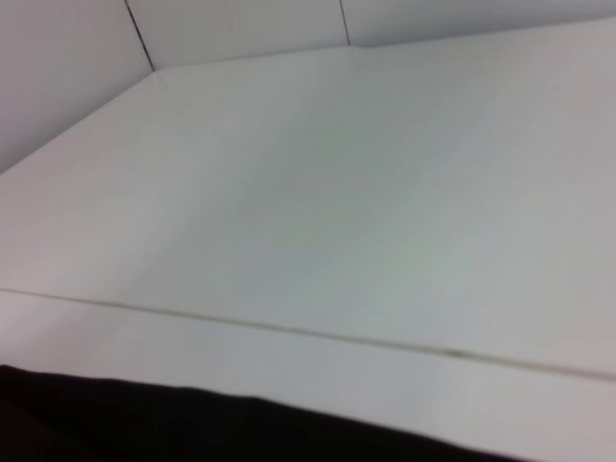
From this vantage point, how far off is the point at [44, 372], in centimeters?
44.0 centimeters
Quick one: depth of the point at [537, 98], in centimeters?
61.0 centimeters
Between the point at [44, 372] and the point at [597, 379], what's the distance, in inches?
14.8 inches
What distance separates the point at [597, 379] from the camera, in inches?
12.5 inches
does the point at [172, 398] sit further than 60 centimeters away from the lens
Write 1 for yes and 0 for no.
0
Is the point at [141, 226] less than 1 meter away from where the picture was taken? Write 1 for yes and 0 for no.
1
